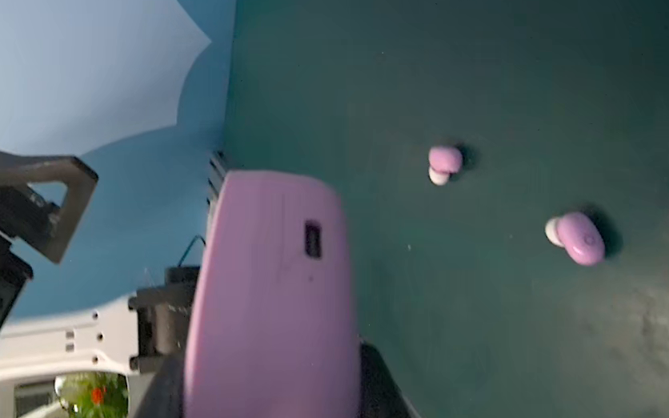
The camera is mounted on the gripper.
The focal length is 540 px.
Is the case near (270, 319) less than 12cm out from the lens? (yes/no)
Yes.
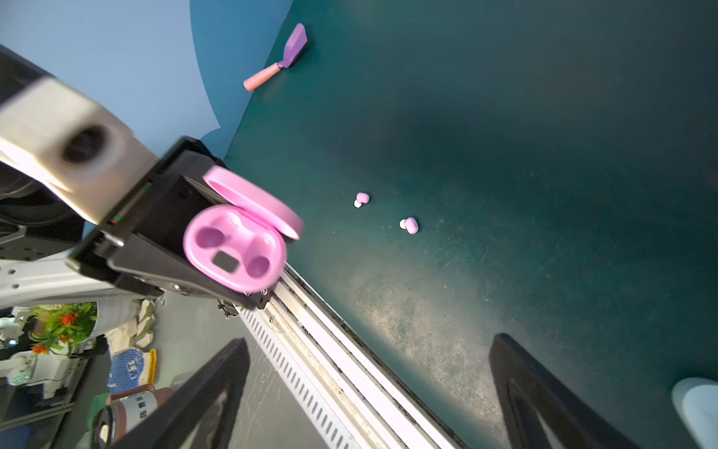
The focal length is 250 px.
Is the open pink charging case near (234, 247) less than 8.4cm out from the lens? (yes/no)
No.
